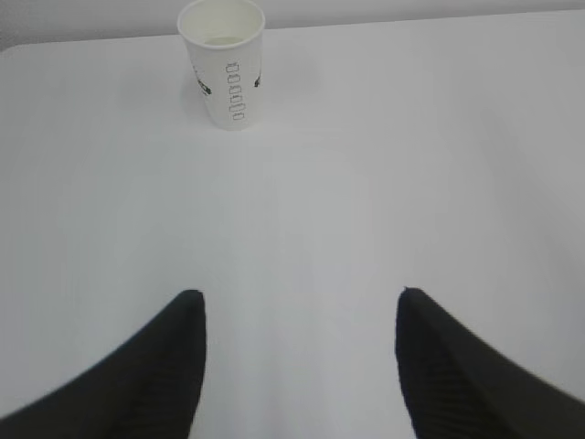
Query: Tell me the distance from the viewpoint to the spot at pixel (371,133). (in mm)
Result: About 502 mm from the camera.
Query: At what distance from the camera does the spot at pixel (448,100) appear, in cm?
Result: 53 cm.
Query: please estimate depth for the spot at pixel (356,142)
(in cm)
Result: Looks like 49 cm.
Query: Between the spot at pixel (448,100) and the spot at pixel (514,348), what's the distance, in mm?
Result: I'd say 299 mm.
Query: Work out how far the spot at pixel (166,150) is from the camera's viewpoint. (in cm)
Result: That's 49 cm.
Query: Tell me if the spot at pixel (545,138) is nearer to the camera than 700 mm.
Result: Yep.
